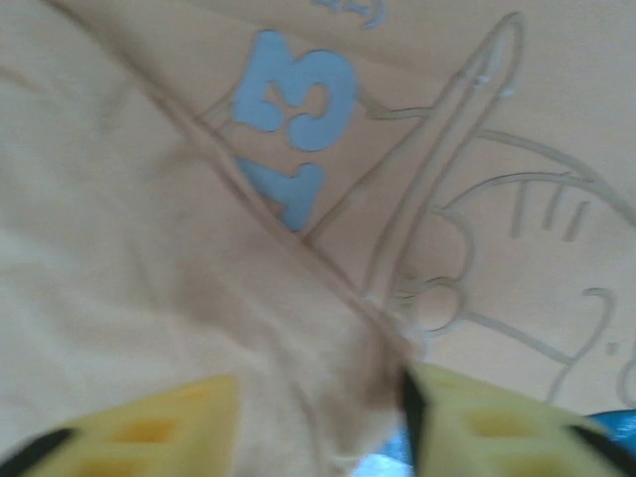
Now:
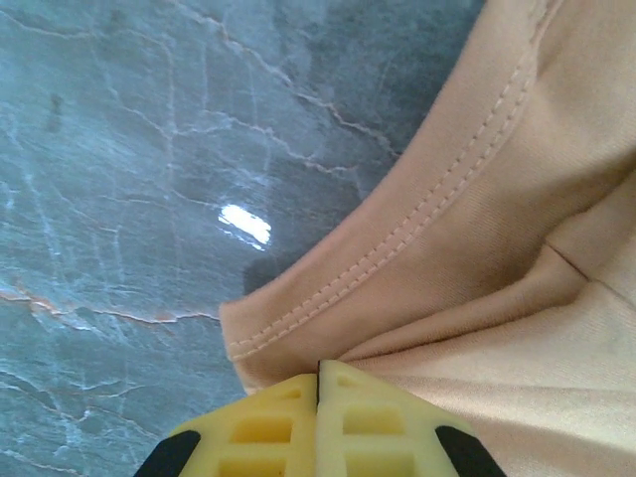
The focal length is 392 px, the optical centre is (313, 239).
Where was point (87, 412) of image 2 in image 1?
out of view
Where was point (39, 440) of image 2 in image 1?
out of view
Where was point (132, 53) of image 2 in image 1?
out of view
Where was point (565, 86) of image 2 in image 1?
out of view
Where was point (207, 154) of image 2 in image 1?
out of view
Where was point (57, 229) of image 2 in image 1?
out of view
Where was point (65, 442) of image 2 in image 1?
out of view
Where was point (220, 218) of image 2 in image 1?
out of view
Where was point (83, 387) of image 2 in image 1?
out of view
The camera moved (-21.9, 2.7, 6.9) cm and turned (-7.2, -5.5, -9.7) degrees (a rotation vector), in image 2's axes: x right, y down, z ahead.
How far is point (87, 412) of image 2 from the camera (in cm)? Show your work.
In image 1: out of view, so can't triangulate
Depth ~ 12.5 cm
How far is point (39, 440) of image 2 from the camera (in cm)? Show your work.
In image 1: out of view, so can't triangulate
Depth ~ 13.4 cm
